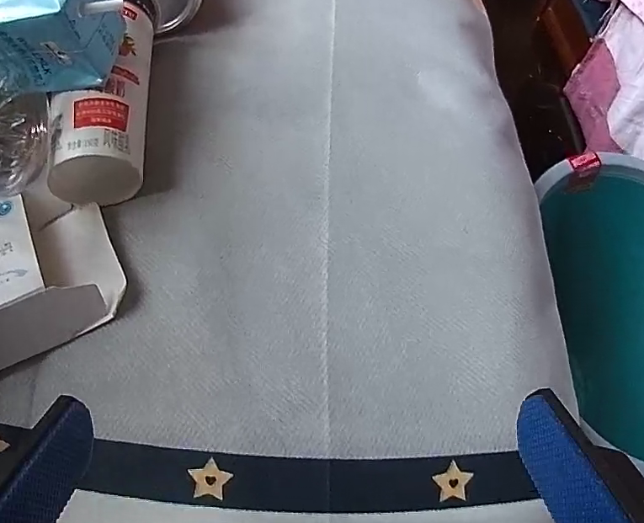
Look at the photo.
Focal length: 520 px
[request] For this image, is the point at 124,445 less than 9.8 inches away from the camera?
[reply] Yes
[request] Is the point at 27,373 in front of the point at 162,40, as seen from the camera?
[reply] Yes
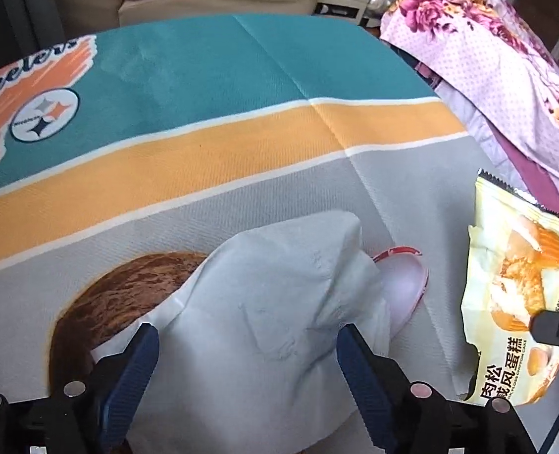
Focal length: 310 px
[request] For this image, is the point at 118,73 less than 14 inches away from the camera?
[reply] Yes
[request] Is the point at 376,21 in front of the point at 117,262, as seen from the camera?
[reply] No
